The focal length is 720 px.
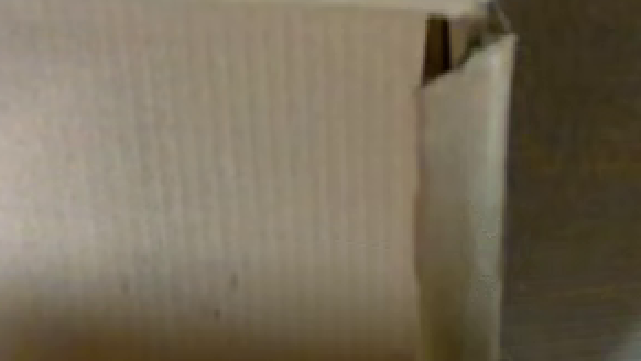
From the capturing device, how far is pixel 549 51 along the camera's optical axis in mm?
160

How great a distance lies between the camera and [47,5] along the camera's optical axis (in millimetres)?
161

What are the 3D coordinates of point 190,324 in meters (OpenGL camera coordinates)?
(-0.028, -0.033, -0.173)

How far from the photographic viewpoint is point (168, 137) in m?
0.165

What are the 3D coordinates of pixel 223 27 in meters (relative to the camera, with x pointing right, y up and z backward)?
(-0.020, 0.033, -0.158)

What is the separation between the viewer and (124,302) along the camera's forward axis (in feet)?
0.569

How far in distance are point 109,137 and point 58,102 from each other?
0.041 feet

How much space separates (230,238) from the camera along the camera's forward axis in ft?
0.553

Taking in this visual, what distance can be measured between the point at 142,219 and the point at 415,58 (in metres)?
0.070

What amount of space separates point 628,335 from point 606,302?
0.011 meters

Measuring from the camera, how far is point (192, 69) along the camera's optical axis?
0.161 metres

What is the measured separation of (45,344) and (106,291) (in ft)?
0.061

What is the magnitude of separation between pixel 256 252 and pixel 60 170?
0.148 feet

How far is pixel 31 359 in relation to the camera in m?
0.178

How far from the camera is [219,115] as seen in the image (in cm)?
16.3

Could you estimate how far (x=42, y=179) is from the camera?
0.553 feet

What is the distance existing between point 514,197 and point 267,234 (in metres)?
0.058

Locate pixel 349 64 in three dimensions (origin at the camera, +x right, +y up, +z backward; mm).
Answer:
(7, 25, -157)
